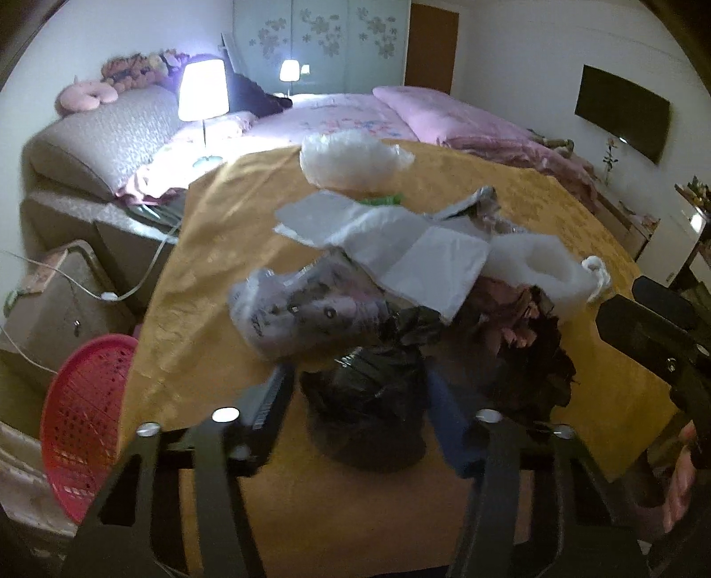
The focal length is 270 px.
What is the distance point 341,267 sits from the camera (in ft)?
0.486

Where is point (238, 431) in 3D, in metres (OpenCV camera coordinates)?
(-0.034, 0.039, 0.068)

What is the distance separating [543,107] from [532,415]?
3.052m

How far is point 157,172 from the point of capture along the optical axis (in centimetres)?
68.7

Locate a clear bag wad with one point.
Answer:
(351,160)

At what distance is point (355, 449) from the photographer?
10.0 cm

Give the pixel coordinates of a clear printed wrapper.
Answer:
(302, 307)

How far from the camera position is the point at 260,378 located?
0.438 ft

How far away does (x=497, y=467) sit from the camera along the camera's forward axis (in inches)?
2.01

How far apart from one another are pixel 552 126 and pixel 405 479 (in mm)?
2966

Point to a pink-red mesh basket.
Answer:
(85, 427)

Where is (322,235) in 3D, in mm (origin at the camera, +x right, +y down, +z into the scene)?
(-20, -37, 162)

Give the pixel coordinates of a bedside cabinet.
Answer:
(49,307)

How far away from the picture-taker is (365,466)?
10.4cm

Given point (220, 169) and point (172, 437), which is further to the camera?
point (220, 169)

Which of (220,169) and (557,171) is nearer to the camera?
(220,169)

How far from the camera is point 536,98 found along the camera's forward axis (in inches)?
69.58

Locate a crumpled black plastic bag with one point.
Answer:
[369,396]

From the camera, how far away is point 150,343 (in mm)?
138

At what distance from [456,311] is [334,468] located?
94 mm

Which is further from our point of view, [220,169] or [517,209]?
[220,169]

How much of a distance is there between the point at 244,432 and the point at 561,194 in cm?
54.4
